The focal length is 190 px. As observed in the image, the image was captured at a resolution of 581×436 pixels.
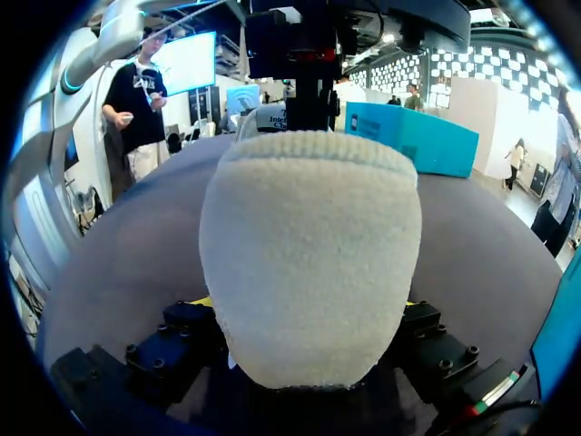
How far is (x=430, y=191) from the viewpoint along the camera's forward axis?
299 mm

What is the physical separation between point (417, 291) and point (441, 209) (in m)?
0.18

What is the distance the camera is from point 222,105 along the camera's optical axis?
397.8 centimetres

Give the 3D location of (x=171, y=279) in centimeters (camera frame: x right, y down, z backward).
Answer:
(-12.5, 5.3, -14.4)

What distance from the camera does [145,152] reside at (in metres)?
0.79

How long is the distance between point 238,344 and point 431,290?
0.16 meters

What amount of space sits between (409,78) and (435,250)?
685.5 centimetres

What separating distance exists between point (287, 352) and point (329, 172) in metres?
0.06

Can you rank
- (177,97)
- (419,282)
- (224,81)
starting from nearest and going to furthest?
(419,282)
(177,97)
(224,81)

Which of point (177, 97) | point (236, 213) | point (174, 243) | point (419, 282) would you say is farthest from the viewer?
point (177, 97)

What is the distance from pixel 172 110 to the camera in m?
2.67

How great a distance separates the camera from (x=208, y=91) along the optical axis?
11.372 ft

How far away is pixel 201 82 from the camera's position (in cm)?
126.0

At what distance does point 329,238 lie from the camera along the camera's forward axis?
0.05 meters

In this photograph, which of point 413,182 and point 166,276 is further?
point 166,276

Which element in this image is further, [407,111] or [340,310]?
[407,111]

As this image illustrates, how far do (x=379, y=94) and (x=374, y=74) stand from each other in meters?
1.66

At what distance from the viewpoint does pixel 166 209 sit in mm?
247

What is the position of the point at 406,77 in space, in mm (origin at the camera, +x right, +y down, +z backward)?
(3310, -4678, -4123)

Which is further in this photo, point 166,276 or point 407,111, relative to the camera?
point 407,111

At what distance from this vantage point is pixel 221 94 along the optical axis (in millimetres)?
3918

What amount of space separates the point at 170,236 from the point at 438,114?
649.1 centimetres

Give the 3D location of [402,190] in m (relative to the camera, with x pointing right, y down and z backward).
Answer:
(0.028, -0.009, -0.049)
